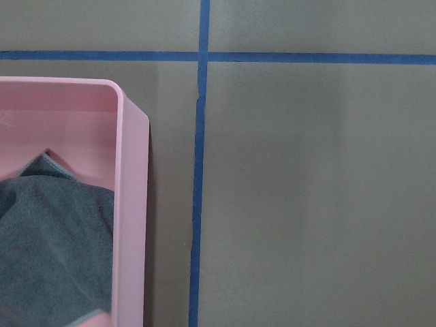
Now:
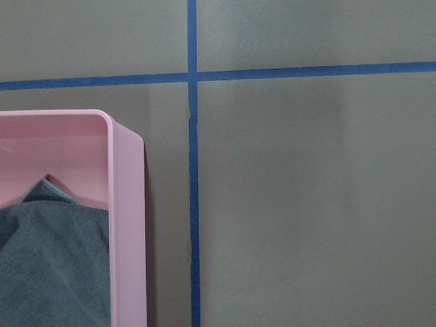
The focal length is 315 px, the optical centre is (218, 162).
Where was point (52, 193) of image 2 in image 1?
[52, 168]
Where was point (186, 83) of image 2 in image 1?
[196, 62]
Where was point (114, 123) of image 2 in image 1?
[125, 97]
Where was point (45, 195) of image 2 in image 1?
[44, 170]
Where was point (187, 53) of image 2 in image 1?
[198, 31]
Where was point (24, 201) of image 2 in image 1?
[22, 175]
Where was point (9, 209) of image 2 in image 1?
[6, 183]
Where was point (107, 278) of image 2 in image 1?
[106, 258]
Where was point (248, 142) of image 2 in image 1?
[256, 127]
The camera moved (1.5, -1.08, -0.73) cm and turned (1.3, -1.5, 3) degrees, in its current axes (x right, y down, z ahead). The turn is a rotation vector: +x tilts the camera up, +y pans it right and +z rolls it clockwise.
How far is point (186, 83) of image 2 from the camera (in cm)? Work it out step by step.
In image 1: (196, 62)
Lens distortion: small
Without the rotation = (196, 62) rotated by (-1.3, 1.5, -3) degrees = (199, 71)
Disparity in x = 199 - 186 = 13 px
Pixels from centre = 199 - 218 = -19 px
Depth = (focal length * move right - pixels from centre * move ahead) / disparity = (315 * 1.5 - (-19) * (-0.73)) / 13 = (472.5 - 13.87) / 13 = 458.63 / 13 = 35.3 cm
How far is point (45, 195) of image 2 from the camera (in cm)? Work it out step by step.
In image 1: (44, 170)
Lens distortion: small
Without the rotation = (44, 170) rotated by (-1.3, 1.5, -3) degrees = (55, 186)
Disparity in x = 55 - 45 = 10 px
Pixels from centre = 55 - 218 = -163 px
Depth = (focal length * move right - pixels from centre * move ahead) / disparity = (315 * 1.5 - (-163) * (-0.73)) / 10 = (472.5 - 118.99) / 10 = 353.51 / 10 = 35.4 cm
